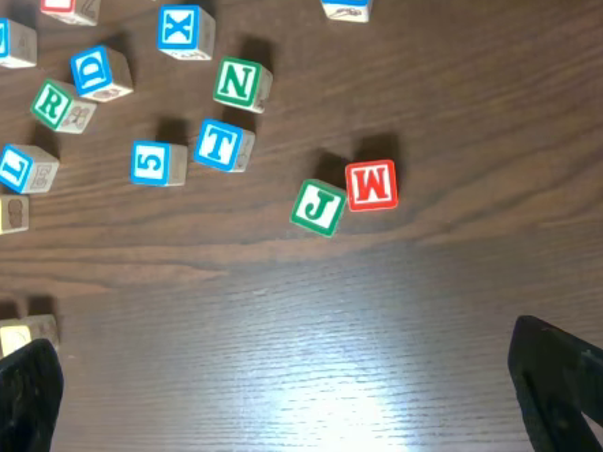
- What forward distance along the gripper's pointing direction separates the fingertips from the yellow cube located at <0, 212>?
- Around 24.8 centimetres forward.
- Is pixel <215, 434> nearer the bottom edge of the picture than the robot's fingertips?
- Yes.
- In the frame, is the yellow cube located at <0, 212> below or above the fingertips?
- In the frame, the yellow cube located at <0, 212> is above the fingertips.
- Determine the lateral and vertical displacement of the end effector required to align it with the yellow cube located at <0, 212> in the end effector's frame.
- Move the gripper 22.1 centimetres to the left and 8.3 centimetres down.
